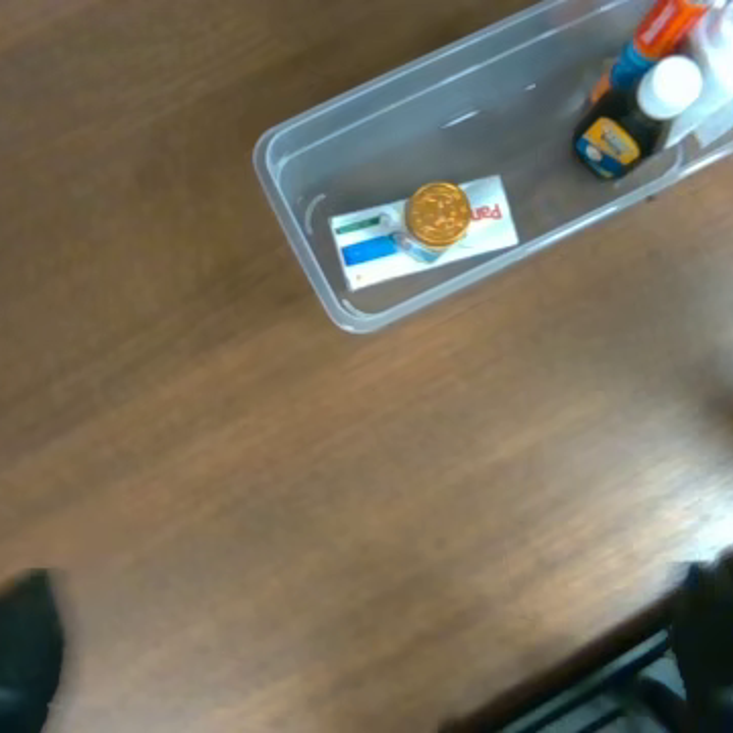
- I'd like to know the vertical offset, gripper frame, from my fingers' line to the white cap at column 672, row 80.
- Up by 54 millimetres
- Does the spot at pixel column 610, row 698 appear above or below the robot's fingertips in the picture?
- Below
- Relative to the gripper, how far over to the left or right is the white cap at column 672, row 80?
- Right by 173 millimetres
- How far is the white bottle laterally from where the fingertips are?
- Right by 211 millimetres
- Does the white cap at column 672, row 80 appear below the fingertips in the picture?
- No
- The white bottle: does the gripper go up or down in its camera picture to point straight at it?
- Up
